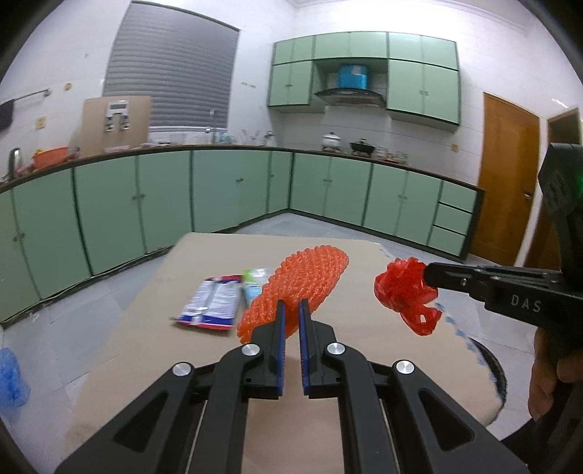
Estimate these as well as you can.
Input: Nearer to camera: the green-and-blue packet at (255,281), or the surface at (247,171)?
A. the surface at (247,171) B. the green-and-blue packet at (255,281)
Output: B
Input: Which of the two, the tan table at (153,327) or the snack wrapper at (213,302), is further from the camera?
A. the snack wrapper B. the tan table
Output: A
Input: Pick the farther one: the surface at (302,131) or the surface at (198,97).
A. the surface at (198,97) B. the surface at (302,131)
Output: B
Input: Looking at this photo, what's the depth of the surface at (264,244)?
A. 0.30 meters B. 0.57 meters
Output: B
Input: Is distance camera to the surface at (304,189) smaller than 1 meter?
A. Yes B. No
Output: B
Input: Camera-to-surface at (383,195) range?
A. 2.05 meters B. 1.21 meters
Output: A
